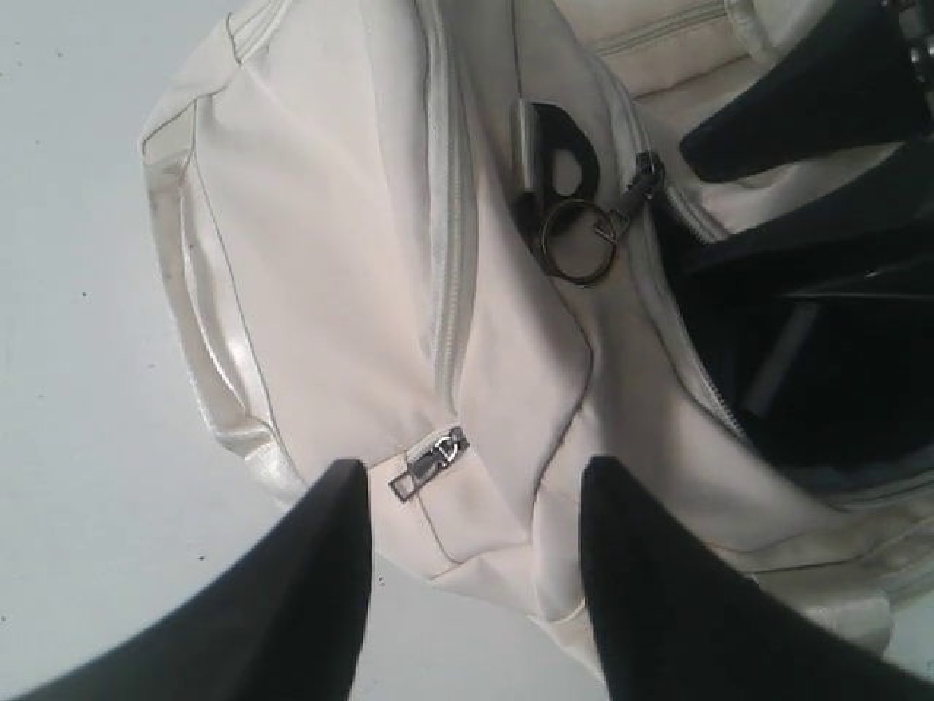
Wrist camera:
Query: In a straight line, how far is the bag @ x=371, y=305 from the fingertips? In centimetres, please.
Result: 19.2 centimeters
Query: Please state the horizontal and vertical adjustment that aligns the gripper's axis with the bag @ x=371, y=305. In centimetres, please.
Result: left 4.1 centimeters; down 3.0 centimeters
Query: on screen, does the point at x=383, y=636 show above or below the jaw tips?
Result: below
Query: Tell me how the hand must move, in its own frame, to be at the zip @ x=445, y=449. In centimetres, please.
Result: left 0.9 centimeters; down 8.3 centimeters; forward 15.8 centimeters
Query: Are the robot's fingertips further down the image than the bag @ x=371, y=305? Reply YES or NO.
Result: YES
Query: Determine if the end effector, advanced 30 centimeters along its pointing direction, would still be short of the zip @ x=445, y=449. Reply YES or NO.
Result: NO
